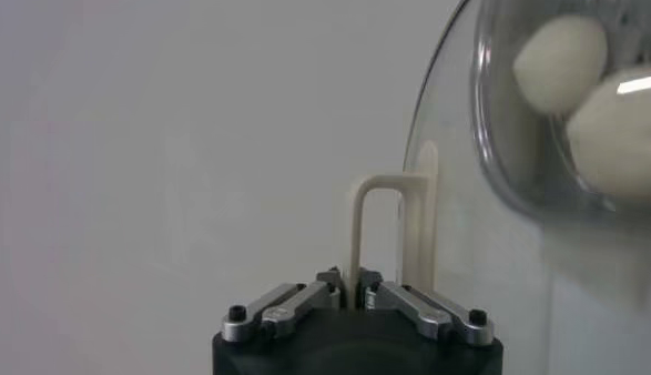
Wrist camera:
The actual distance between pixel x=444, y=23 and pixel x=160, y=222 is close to 20.1 inches.
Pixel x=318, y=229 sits 20.6 inches from the camera.
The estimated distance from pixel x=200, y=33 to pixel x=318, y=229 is 13.3 inches.
